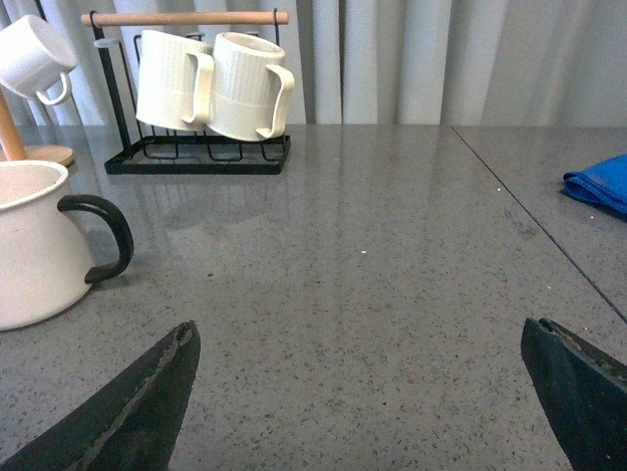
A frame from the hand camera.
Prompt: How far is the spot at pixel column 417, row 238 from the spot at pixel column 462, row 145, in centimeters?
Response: I'd say 30.7 centimeters.

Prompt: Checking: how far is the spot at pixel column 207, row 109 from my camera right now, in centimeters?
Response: 44.5 centimeters.

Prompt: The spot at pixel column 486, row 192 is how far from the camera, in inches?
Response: The depth is 17.5 inches.

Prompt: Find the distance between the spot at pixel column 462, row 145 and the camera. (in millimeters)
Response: About 598 millimeters.

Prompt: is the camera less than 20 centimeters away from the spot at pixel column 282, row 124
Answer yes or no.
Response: No.

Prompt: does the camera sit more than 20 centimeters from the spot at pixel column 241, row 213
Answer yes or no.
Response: Yes.

